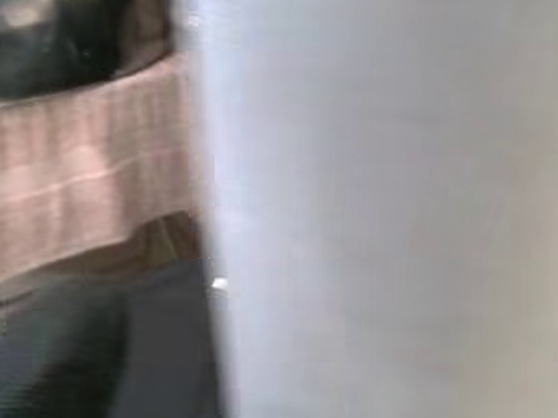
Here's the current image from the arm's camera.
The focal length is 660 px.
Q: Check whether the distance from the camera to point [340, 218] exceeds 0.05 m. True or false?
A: true
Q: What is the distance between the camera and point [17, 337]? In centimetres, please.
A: approximately 7.2 cm
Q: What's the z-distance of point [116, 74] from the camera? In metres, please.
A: approximately 0.707 m
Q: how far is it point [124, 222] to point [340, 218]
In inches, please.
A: approximately 28.4 in
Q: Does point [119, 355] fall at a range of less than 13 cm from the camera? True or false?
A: true
